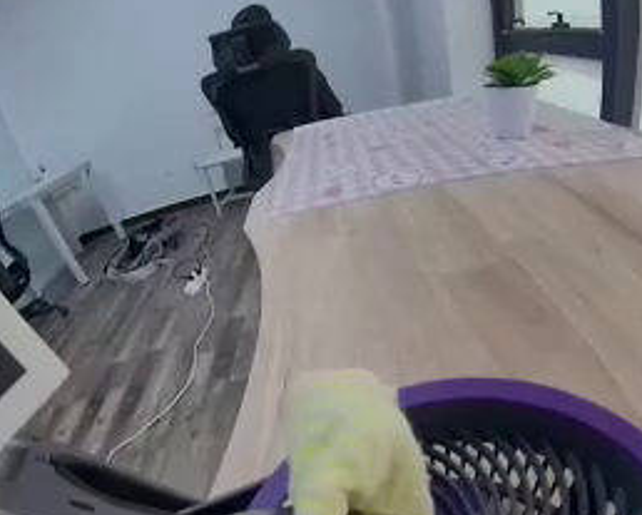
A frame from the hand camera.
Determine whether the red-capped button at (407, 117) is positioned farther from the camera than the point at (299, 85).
I can't see the red-capped button here.
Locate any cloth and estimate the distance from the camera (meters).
(339, 439), 0.10 meters
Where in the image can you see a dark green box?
I can't answer that: there isn't a dark green box in the photo.
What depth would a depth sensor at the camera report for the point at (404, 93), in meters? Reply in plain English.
2.63 meters.
